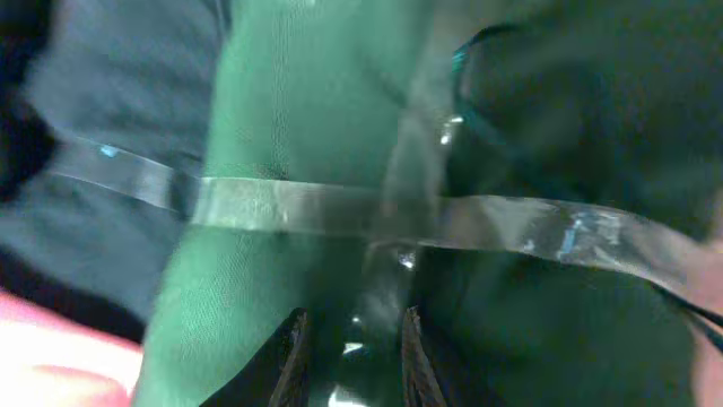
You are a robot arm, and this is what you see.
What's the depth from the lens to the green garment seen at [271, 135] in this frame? Around 10.1cm.
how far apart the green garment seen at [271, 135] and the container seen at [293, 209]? Around 2.2cm.
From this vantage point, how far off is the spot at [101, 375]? Around 10.7cm.
